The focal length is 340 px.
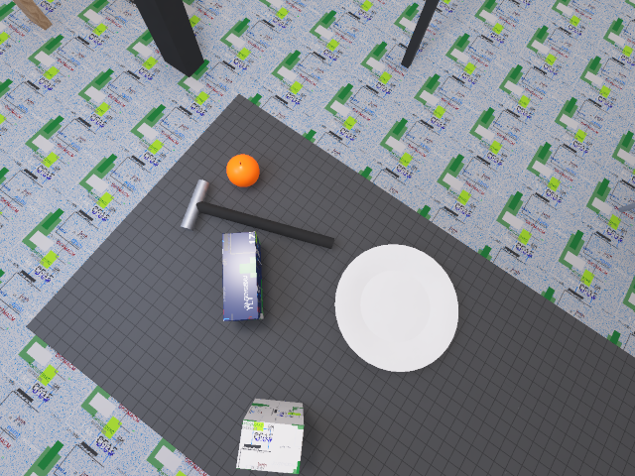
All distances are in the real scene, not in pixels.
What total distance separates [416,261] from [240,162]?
42.3cm

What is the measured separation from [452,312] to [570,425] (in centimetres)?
31.4

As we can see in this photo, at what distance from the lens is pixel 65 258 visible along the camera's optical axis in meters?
1.520

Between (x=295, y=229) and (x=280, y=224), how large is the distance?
33 mm

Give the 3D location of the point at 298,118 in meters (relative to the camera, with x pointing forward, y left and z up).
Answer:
(1.758, 0.101, 0.625)

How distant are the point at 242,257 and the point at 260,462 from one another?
32.6 centimetres

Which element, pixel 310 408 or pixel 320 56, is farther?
pixel 320 56

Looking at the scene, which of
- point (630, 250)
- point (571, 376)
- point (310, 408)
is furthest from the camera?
point (630, 250)

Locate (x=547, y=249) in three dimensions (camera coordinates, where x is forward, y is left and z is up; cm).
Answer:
(166.1, -113.5, -5.6)

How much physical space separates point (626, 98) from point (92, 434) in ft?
10.326

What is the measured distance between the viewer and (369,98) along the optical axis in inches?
71.33

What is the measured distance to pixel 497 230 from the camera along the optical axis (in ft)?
5.481

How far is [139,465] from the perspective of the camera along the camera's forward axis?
4.405 feet

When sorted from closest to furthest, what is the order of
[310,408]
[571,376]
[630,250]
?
[310,408], [571,376], [630,250]

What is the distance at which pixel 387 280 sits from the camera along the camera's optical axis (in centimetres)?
71.6

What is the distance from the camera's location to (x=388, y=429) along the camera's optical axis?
0.650m

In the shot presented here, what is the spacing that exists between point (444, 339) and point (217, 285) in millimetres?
477

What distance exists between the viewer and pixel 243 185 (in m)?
0.720

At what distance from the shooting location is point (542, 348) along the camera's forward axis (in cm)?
70.4

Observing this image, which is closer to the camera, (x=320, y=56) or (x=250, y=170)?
(x=250, y=170)

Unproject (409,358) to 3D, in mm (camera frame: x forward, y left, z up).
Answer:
(672, -183, -241)

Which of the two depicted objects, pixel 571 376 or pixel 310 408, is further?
pixel 571 376

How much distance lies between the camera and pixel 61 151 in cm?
164.1
